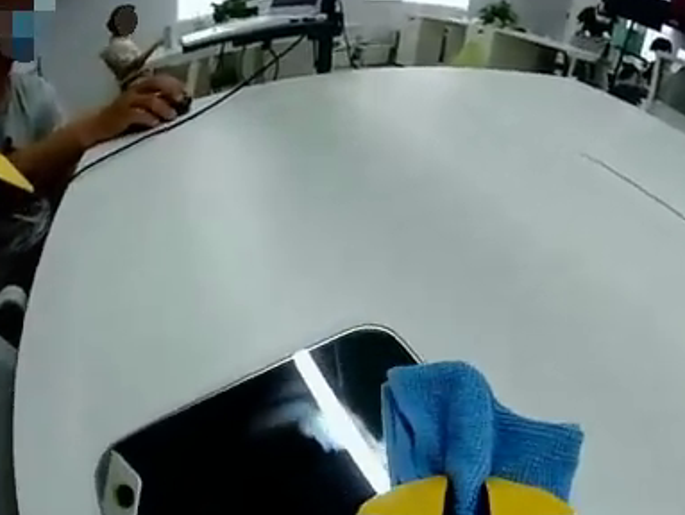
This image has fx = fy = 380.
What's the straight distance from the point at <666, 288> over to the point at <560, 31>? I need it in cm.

about 655.5 centimeters

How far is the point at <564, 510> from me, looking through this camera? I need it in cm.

about 6.1 centimeters

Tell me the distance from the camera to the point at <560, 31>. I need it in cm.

about 458.3 centimeters

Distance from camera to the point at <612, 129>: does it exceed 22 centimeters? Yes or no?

yes

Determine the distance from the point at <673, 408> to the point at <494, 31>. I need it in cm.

about 394.4 centimeters

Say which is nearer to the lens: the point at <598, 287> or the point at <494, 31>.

the point at <598, 287>

